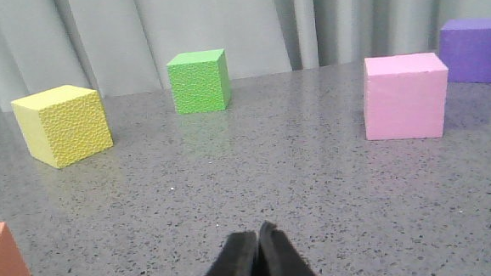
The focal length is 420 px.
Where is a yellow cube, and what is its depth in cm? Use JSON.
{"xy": [62, 121], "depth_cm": 39.1}
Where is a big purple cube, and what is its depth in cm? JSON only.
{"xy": [470, 41], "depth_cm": 46.0}
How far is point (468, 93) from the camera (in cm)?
44.8
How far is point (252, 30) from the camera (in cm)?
60.4
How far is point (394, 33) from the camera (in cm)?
64.4
